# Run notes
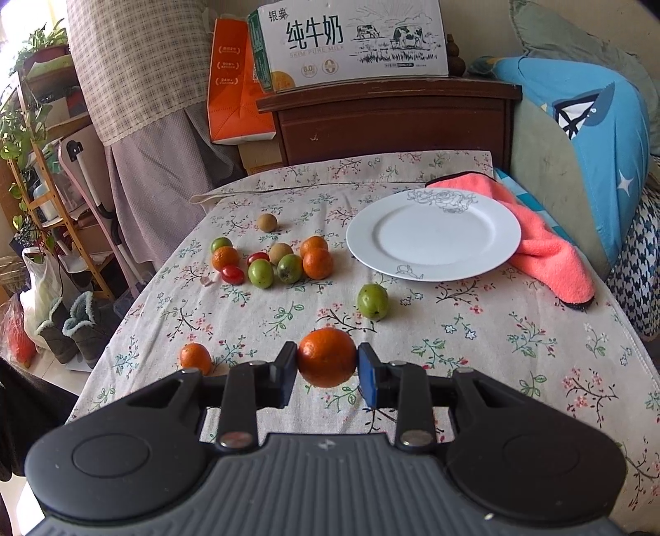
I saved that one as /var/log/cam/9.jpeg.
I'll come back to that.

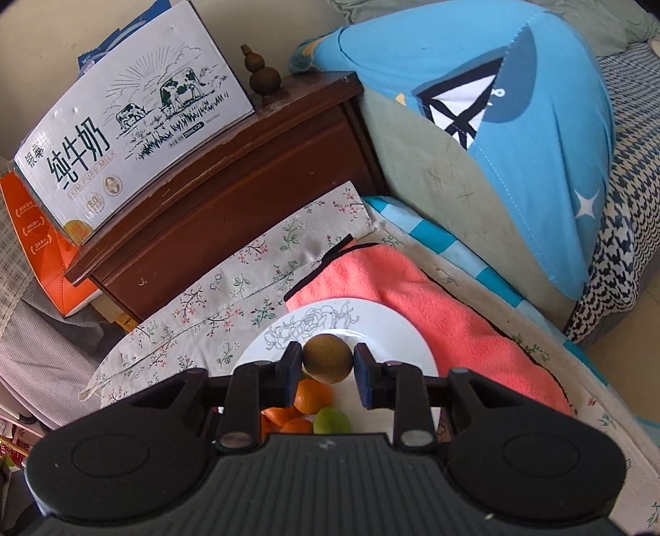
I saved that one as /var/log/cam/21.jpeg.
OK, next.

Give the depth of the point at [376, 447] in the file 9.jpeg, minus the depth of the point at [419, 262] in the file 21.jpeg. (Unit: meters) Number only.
-0.266
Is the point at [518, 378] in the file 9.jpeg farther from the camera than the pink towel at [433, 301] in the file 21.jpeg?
no
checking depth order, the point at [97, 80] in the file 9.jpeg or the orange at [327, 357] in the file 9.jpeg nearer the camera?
orange at [327, 357] in the file 9.jpeg
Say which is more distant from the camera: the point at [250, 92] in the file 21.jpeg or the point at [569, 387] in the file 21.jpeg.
point at [250, 92] in the file 21.jpeg
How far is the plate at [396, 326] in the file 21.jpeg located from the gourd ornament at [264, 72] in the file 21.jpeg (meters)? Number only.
0.482
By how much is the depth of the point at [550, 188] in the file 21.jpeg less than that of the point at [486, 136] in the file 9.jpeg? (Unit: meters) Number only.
0.330
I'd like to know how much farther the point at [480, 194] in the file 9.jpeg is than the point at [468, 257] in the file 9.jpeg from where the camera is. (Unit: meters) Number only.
0.073
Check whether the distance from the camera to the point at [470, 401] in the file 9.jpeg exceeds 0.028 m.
yes
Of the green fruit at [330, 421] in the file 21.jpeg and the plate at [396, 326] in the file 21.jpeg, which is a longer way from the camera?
plate
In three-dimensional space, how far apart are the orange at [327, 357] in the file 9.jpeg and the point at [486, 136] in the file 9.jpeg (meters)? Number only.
0.551
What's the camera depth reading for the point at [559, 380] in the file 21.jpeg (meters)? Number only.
0.169
